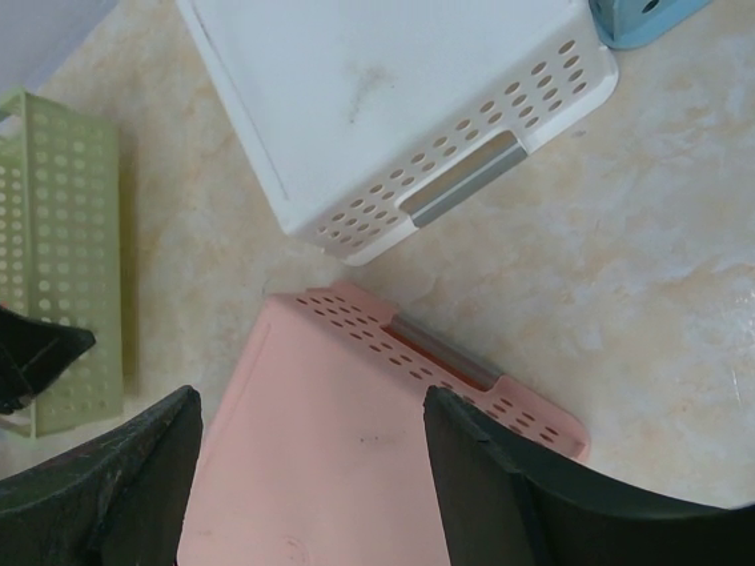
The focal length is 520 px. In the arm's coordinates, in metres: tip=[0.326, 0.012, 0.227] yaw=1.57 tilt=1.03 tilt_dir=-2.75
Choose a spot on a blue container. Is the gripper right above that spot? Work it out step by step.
Blue container: at (629, 23)
Going straight down, the gripper lands at: (499, 368)
Offset right in the image ≈ 0.076 m
Offset up in the image ≈ 0.190 m
Image right, in the arm's axes = (cos(yaw), sin(yaw)) = (cos(1.57), sin(1.57)) = (0.001, 1.000)
Image up, in the arm's axes = (-sin(yaw), cos(yaw)) = (-1.000, 0.001)
Move = offset right × image right + offset up × image up = 0.076 × (0.001, 1.000) + 0.190 × (-1.000, 0.001) = (-0.190, 0.076) m
Goal = tip + move = (0.326, 0.012) + (-0.190, 0.076) = (0.136, 0.088) m
Length of the move = √((-0.190)² + 0.076²) = 0.205 m
Lined up (within 0.02 m)? 0.205 ≥ 0.02, so no
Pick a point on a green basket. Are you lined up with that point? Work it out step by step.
Green basket: at (33, 165)
Going straight down, the gripper lands at: (499, 368)
Offset right in the image ≈ -0.339 m
Offset up in the image ≈ 0.157 m
Image right, in the arm's axes = (cos(yaw), sin(yaw)) = (cos(1.57), sin(1.57)) = (0.001, 1.000)
Image up, in the arm's axes = (-sin(yaw), cos(yaw)) = (-1.000, 0.001)
Move = offset right × image right + offset up × image up = -0.339 × (0.001, 1.000) + 0.157 × (-1.000, 0.001) = (-0.157, -0.339) m
Goal = tip + move = (0.326, 0.012) + (-0.157, -0.339) = (0.169, -0.327) m
Length of the move = √((-0.157)² + (-0.339)²) = 0.374 m
Lined up (within 0.02 m)? 0.374 ≥ 0.02, so no
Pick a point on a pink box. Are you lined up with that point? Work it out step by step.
Pink box: at (312, 540)
Going straight down, the gripper lands at: (499, 368)
Offset right in the image ≈ -0.090 m
Offset up in the image ≈ -0.101 m
Image right, in the arm's axes = (cos(yaw), sin(yaw)) = (cos(1.57), sin(1.57)) = (0.001, 1.000)
Image up, in the arm's axes = (-sin(yaw), cos(yaw)) = (-1.000, 0.001)
Move = offset right × image right + offset up × image up = -0.090 × (0.001, 1.000) + (-0.101) × (-1.000, 0.001) = (0.101, -0.090) m
Goal = tip + move = (0.326, 0.012) + (0.101, -0.090) = (0.427, -0.078) m
Length of the move = √(0.101² + (-0.090)²) = 0.135 m
Lined up (within 0.02 m)? 0.135 ≥ 0.02, so no
